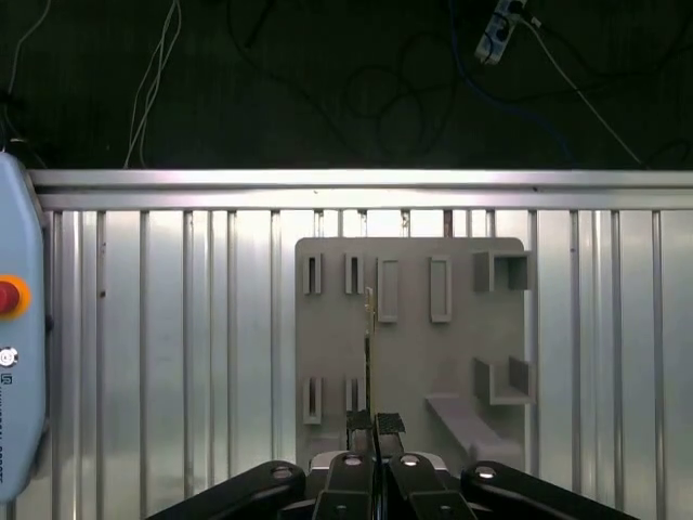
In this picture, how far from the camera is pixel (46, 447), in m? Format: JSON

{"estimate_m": 0.382}

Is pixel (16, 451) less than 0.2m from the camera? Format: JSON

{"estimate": false}

